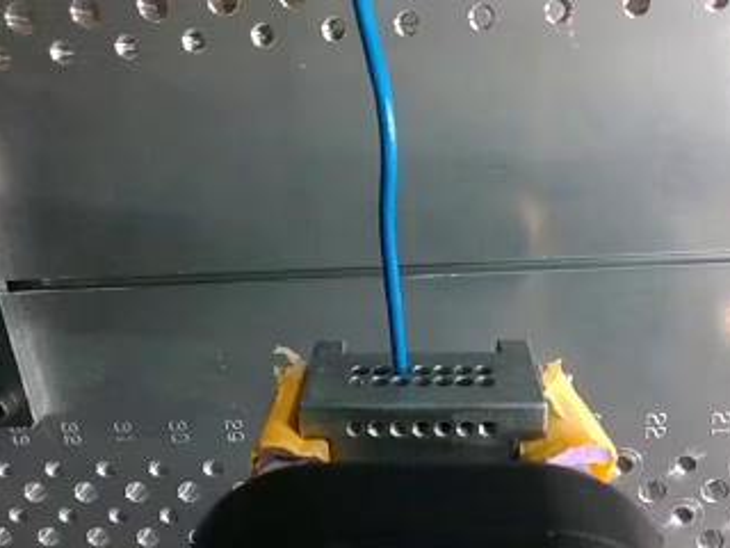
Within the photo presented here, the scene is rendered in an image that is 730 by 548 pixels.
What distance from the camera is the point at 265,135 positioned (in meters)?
0.204

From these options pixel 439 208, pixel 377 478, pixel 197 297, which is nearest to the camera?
pixel 377 478

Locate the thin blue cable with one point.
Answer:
[386,172]

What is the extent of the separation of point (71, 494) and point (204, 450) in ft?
0.186

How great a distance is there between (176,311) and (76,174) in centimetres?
5.1

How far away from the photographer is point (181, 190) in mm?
213

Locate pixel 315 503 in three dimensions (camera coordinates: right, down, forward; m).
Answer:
(-0.006, 0.026, 0.077)

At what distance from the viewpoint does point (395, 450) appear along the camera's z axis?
11.5 cm

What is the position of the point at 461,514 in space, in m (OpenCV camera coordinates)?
(0.011, 0.026, 0.074)

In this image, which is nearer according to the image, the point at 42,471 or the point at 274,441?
the point at 274,441

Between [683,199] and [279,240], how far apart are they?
4.68 inches

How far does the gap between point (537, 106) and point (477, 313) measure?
0.064 m

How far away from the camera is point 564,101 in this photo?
0.187m

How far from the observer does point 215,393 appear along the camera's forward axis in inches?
9.25

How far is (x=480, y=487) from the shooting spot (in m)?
0.078

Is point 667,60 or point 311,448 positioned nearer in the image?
point 311,448

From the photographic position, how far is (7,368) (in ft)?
0.787

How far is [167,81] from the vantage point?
20.3 centimetres
